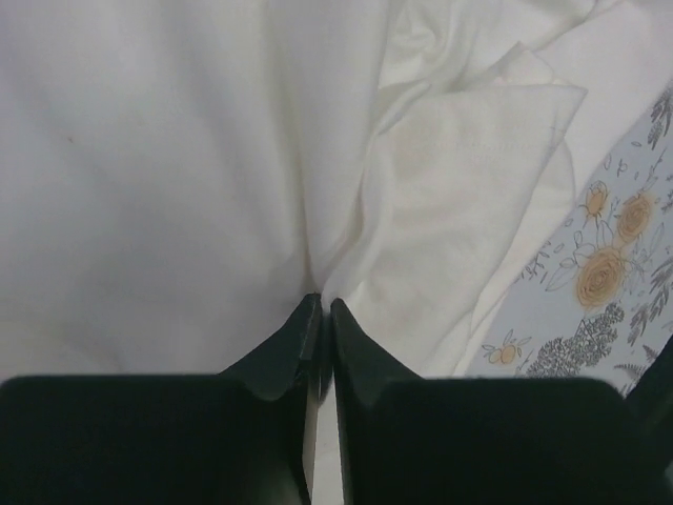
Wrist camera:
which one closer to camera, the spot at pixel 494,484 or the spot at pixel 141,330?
spot at pixel 494,484
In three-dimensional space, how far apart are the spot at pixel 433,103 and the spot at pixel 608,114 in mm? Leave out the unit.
107
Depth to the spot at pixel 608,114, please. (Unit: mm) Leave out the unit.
196
